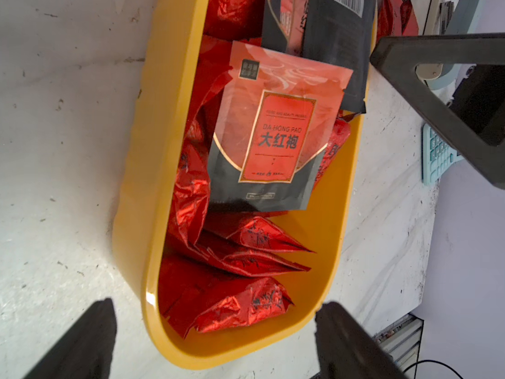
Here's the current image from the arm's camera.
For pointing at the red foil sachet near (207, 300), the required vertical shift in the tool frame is down.
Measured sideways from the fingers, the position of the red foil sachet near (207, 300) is 7 mm to the left.
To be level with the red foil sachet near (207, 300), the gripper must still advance 43 mm.
